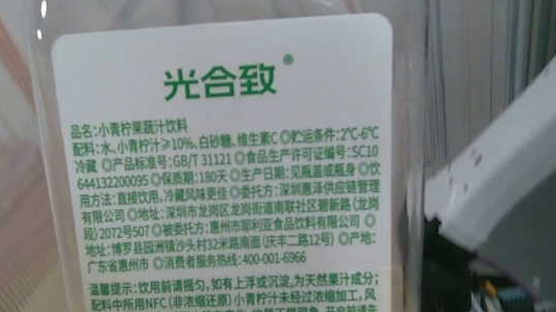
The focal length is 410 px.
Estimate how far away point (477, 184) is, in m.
0.35
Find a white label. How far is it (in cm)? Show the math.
Location: (228, 147)
Opposite edges: (76, 229), (390, 229)
Apparent size = 390 - 76 = 314 px
Actual size ≈ 5.1 cm
Distance from the camera = focal length * actual size / apparent size = 410 * 5.1 / 314 = 6.7 cm
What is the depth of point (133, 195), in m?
0.07
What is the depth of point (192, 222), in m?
0.07
